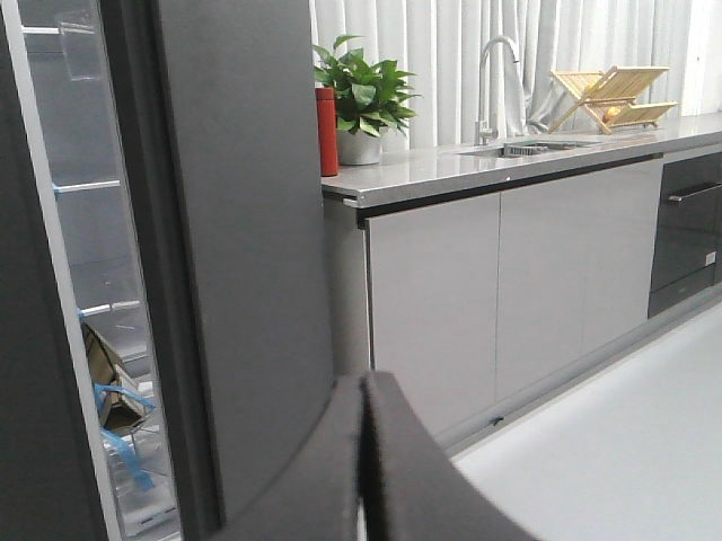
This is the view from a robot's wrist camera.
Is the surface at (640, 463) more distant from the camera than 1 meter? Write 1 for yes and 0 for no. Answer: 1
At what distance from the camera does the surface at (569, 494) appear? Roughly is fine. Answer: 1.4 meters.
Of the two, the surface at (636, 429) and the surface at (406, 309), which one is farther back? Answer: The surface at (636, 429).
Could you estimate how far the surface at (555, 497) is from the camera? Roughly is fine. Answer: 1.4 meters.
is the surface at (570, 482) closer than 3 meters to the camera
Write 1 for yes and 0 for no. Answer: 1
What's the camera's distance to the surface at (627, 512)? Roughly is fine. Answer: 1.4 meters.
